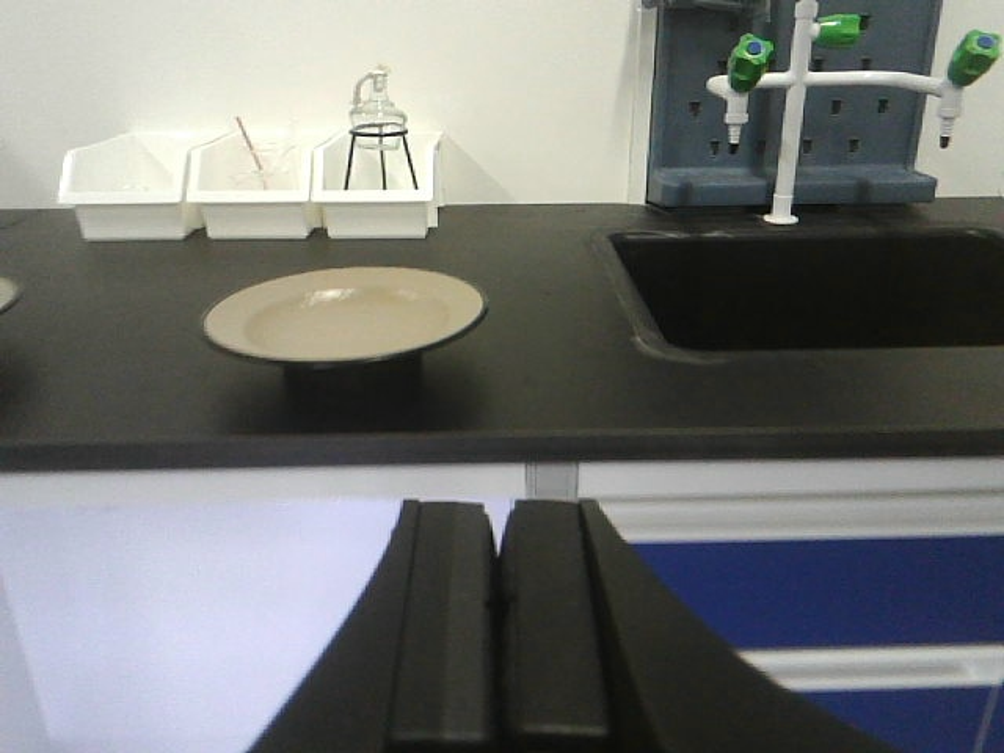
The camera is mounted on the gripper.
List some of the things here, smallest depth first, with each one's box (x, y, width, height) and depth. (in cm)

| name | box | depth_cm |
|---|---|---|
| beige round plate | [204, 267, 281, 97] | 67.3 |
| beige round plate | [0, 278, 20, 34] | 67.5 |
| white lab faucet | [706, 0, 295, 224] | 81.6 |
| white plastic tray | [188, 130, 132, 108] | 99.6 |
| white plastic tray | [312, 132, 130, 106] | 101.1 |
| glass flask | [350, 66, 58, 85] | 104.6 |
| black sink | [607, 227, 397, 129] | 106.1 |
| white plastic tray | [58, 133, 154, 107] | 112.1 |
| blue pegboard drying rack | [646, 0, 295, 207] | 117.7 |

